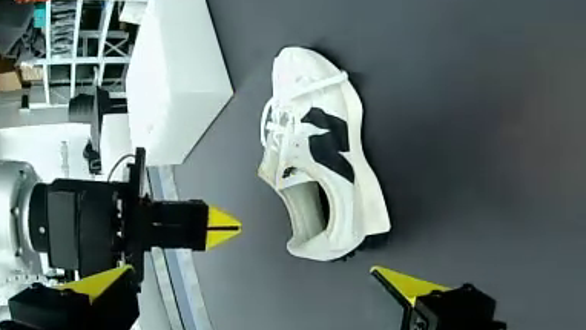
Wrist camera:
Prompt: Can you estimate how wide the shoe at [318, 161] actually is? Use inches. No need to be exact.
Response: Roughly 5in

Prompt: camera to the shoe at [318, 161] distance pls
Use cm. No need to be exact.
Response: Roughly 35cm

